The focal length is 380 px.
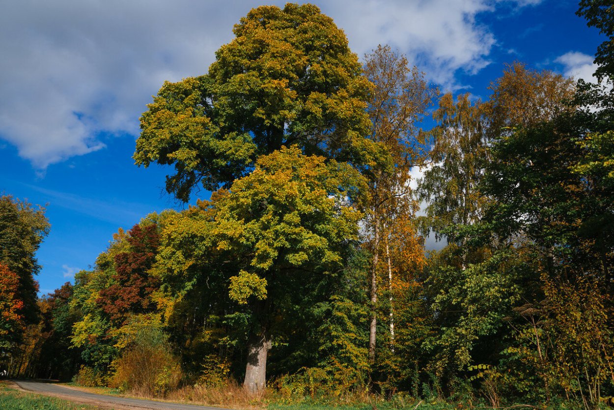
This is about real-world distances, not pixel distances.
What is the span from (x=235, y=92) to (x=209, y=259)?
6476mm

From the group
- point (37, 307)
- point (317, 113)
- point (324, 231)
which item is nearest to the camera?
point (324, 231)

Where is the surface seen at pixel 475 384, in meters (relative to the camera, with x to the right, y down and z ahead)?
(6.43, 6.82, 14.62)

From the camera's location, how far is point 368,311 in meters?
16.2

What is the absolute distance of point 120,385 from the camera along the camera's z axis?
2147 cm

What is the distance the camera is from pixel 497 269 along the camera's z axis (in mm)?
14688

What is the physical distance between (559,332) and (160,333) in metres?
19.9

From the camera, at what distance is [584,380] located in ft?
31.0

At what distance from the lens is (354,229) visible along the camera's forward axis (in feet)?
47.1

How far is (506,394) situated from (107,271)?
105ft

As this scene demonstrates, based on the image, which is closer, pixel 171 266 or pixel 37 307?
pixel 171 266

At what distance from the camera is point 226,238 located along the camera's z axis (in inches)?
500

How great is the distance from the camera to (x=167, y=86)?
53.6 ft

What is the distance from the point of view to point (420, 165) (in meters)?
19.3

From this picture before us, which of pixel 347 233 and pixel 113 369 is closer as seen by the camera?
pixel 347 233

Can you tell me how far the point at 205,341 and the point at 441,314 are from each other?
475 inches

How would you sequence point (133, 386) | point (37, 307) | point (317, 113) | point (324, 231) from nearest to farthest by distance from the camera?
1. point (324, 231)
2. point (317, 113)
3. point (133, 386)
4. point (37, 307)

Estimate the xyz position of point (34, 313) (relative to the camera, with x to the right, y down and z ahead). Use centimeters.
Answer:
(-2415, 958, 3397)

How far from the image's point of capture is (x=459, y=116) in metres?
23.8

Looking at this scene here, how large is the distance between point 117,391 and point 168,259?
9.96 m

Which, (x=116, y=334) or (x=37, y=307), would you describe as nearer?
(x=116, y=334)

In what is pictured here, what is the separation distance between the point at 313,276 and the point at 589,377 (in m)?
10.5

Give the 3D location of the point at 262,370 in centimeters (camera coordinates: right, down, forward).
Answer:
(-168, 620, 1439)
